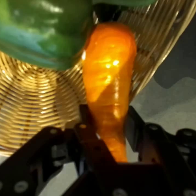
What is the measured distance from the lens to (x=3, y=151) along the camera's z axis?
0.513ft

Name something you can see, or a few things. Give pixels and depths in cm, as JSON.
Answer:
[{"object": "orange carrot", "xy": [109, 75], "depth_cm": 13.8}, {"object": "green pepper", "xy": [26, 35], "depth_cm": 9.4}]

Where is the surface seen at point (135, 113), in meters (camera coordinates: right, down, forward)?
(0.027, 0.012, 0.155)

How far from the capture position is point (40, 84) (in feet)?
0.625

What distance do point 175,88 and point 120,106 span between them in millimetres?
134

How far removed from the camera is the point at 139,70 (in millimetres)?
169

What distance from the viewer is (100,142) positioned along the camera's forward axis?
0.340ft

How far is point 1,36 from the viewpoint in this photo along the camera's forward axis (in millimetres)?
97

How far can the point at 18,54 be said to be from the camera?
0.110 metres

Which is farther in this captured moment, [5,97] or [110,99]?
[5,97]

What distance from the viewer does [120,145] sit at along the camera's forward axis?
14.6 centimetres

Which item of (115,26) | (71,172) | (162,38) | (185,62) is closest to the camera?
(115,26)

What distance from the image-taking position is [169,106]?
0.267 m

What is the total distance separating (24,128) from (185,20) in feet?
0.495

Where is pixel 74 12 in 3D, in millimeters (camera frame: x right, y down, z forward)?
(-11, -41, 97)

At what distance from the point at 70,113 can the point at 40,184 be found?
3.56 inches

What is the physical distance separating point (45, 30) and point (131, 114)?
3.51 inches

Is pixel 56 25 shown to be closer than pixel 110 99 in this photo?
Yes
